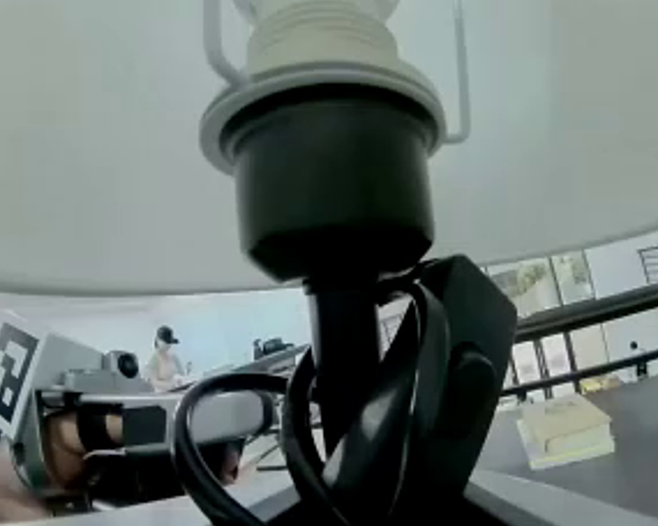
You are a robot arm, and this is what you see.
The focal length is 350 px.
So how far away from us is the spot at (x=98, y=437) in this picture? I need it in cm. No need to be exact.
17 cm
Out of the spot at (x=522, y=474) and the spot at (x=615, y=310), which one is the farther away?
The spot at (x=615, y=310)
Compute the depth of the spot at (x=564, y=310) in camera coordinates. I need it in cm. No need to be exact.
100 cm
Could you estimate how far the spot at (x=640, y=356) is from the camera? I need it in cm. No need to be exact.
88 cm
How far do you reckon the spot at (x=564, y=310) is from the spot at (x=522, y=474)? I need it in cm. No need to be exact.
65 cm
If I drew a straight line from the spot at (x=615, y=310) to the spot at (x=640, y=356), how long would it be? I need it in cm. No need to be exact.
21 cm
